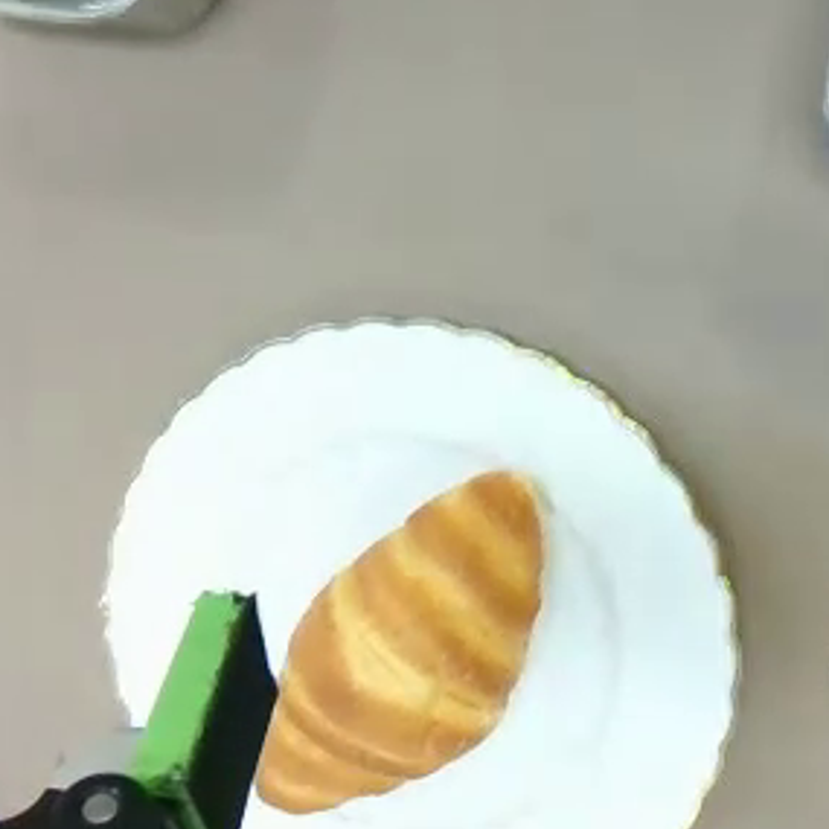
- Determine the distance from the white plate at (647, 722) to the bread at (408, 641). I need it in inches. Round it. Leave out the unit.
= 3
- Am I right that the bread is wider than 2 inches?
= Yes.
